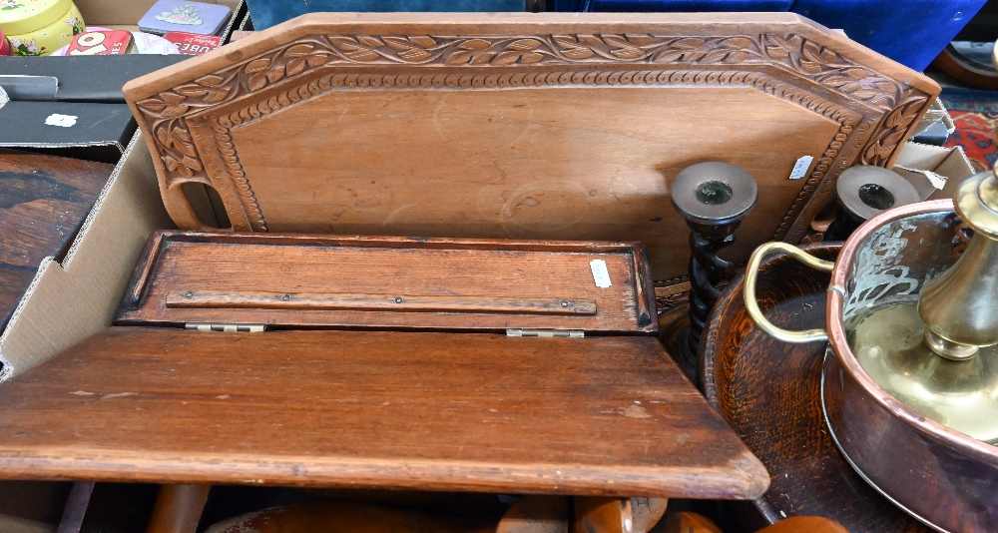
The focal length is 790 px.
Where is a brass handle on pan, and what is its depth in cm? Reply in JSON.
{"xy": [754, 302], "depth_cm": 48.4}
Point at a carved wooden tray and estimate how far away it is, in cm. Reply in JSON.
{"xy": [520, 121], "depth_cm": 63.6}
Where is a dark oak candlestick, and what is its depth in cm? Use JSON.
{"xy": [709, 234], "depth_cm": 63.2}
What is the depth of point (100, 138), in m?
0.723
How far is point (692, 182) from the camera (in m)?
0.639
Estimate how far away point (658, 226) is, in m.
0.740
